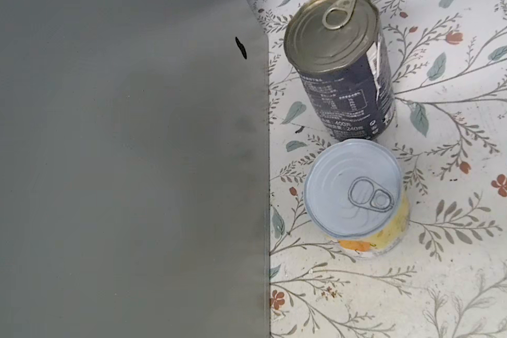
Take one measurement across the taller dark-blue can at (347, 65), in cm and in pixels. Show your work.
True size ~ 6.5 cm
Edge pixels: (299, 75), (386, 57)
Size in the image = sqrt((386 - 299)**2 + (75 - 57)**2) = 89 px
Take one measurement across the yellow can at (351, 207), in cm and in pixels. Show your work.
True size ~ 7.3 cm
Edge pixels: (328, 236), (394, 156)
Size in the image = sqrt((394 - 328)**2 + (236 - 156)**2) = 104 px
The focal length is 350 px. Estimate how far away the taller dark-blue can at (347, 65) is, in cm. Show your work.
Depth = focal length * true size / size in the image = 350 * 6.5 / 89 = 25.6 cm
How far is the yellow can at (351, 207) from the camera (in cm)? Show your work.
Depth = focal length * true size / size in the image = 350 * 7.3 / 104 = 24.6 cm
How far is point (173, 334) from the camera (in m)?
0.19
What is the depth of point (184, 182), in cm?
22.6
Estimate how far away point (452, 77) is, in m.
0.33
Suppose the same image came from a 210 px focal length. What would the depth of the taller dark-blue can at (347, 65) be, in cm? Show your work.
Depth = focal length * true size / size in the image = 210 * 6.5 / 89 = 15.3 cm
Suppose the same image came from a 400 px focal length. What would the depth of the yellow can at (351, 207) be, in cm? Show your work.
Depth = focal length * true size / size in the image = 400 * 7.3 / 104 = 28.1 cm
